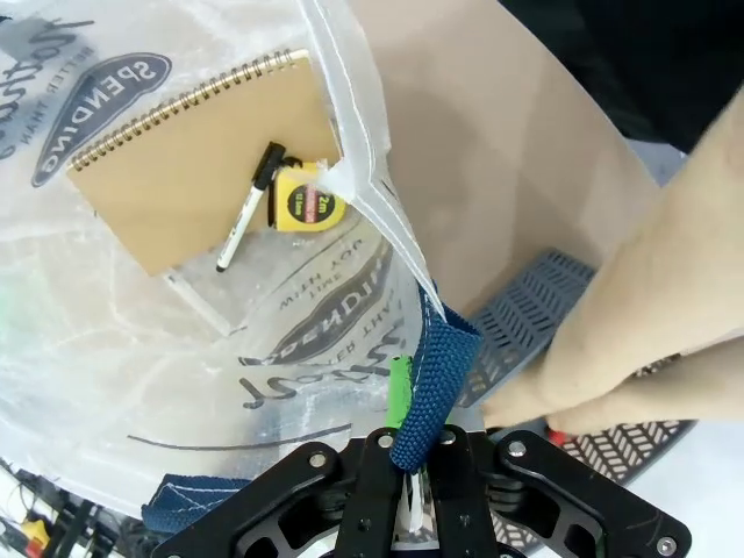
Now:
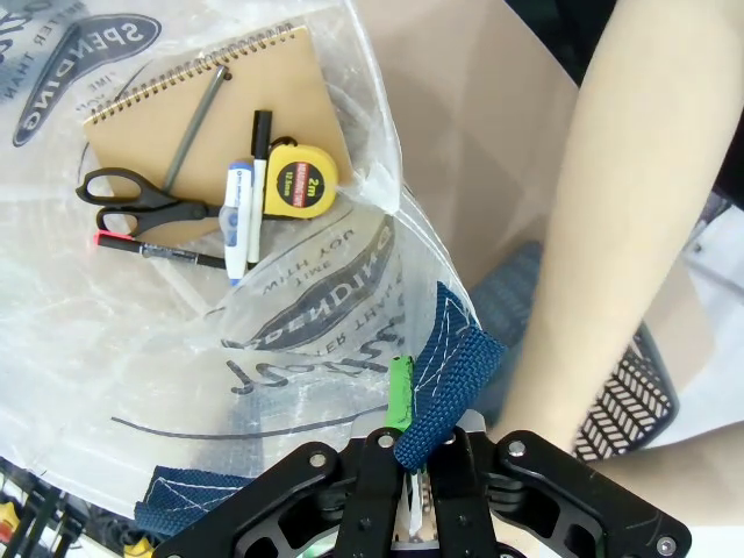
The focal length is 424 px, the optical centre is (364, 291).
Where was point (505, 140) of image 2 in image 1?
[519, 148]
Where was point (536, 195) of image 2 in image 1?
[553, 201]
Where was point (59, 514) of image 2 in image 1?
[90, 531]
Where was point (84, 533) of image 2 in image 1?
[114, 550]
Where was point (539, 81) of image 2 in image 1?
[550, 88]
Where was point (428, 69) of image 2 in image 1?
[439, 82]
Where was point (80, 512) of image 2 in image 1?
[111, 529]
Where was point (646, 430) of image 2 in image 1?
[674, 433]
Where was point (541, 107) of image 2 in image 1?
[552, 113]
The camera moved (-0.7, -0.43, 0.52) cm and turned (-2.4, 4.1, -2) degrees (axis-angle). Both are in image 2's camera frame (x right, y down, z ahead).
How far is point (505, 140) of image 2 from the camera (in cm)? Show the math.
Match in image 1: (519, 148)
Lens distortion: too large to triangulate
Estimated depth: about 34.4 cm
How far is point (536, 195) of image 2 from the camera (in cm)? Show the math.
Match in image 1: (553, 201)
Lens distortion: too large to triangulate
Estimated depth: about 36.2 cm
